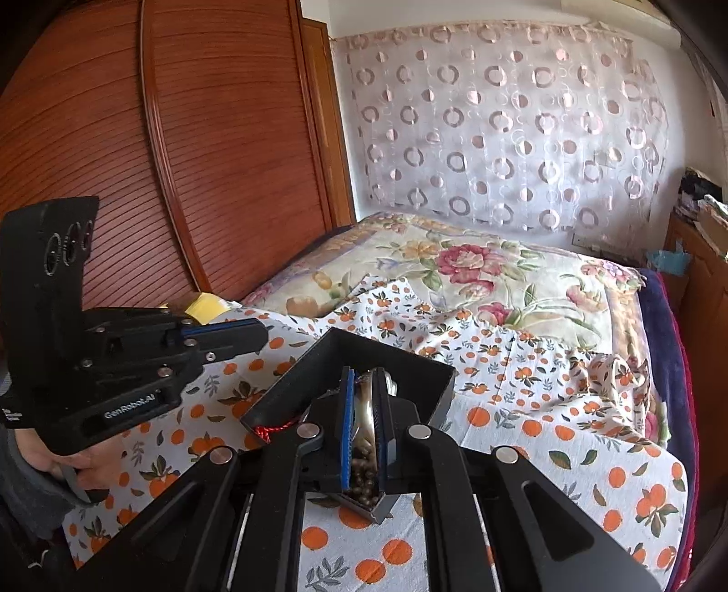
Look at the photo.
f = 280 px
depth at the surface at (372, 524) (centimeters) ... 16
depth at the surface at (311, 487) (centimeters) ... 7
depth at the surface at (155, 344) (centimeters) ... 14
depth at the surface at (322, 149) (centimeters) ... 114
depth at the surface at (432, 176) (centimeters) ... 182
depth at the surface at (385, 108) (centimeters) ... 167
